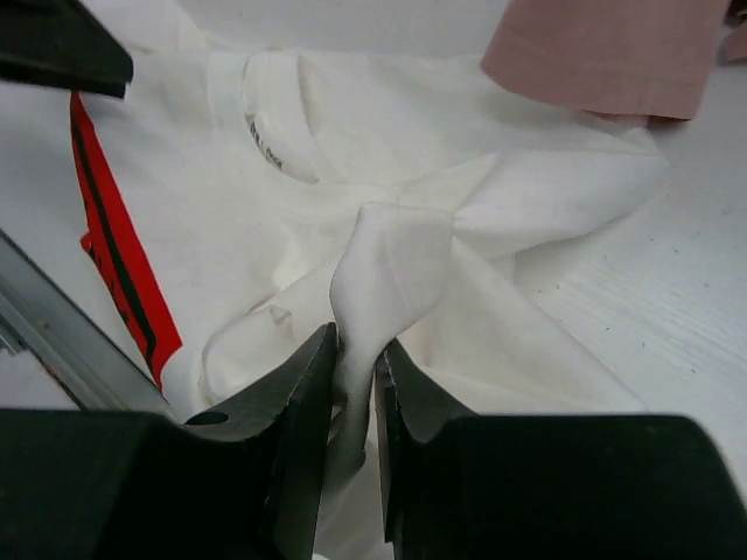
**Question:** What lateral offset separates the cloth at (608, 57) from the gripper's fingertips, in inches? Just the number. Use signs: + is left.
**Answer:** -4.7

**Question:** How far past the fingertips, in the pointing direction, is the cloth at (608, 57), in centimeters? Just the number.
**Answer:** 14.6

